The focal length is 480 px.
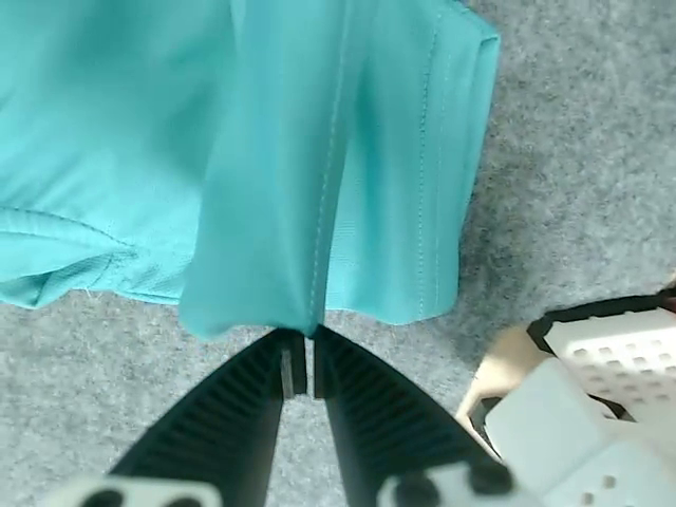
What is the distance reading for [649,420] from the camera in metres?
0.210

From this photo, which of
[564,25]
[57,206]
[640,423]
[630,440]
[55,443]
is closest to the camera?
[630,440]

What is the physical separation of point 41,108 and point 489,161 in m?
0.165

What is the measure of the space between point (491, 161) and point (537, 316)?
7.5 cm

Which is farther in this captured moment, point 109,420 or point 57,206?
point 109,420

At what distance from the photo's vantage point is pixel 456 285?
192 millimetres

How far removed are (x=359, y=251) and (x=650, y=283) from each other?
0.126 m

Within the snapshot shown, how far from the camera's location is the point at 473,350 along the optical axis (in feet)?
0.708

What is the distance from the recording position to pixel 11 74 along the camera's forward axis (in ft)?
0.541

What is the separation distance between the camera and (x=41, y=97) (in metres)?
0.168

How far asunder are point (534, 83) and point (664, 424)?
0.156m

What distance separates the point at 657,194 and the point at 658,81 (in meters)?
0.043

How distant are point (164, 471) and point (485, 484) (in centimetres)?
5.2

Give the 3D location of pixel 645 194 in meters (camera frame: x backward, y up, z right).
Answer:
(-0.188, 0.023, 0.122)

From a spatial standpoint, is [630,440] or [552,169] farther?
[552,169]

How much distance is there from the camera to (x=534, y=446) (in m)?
0.175

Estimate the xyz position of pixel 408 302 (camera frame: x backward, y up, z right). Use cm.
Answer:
(-19.0, -1.9, 2.9)

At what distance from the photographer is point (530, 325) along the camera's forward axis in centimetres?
21.3

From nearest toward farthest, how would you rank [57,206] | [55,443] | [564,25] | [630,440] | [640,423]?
[630,440]
[564,25]
[57,206]
[640,423]
[55,443]

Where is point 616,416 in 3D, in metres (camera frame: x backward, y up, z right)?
(-0.214, -0.073, 0.126)

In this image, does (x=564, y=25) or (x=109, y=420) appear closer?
(x=564, y=25)

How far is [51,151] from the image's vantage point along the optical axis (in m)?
0.176

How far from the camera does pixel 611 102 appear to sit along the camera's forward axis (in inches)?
6.87
